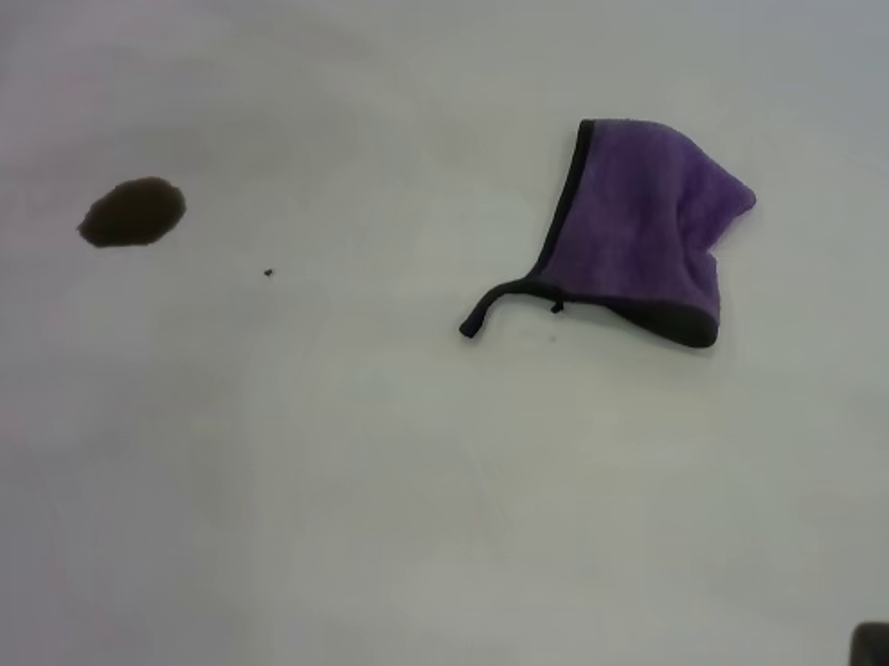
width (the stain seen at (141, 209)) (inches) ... 2.0
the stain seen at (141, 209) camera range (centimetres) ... 58.3
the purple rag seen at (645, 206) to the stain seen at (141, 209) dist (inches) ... 10.5
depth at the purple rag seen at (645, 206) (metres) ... 0.576
